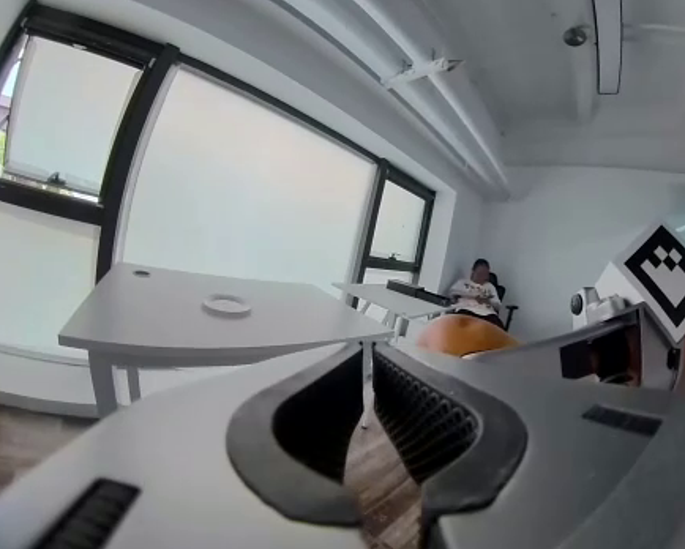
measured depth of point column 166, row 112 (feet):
3.0
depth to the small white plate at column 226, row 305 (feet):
2.3
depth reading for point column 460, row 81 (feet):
5.3
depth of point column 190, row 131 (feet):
3.3
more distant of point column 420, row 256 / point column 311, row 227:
point column 420, row 256
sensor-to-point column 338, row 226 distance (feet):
5.8
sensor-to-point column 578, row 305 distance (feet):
0.5
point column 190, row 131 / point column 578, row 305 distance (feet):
5.0
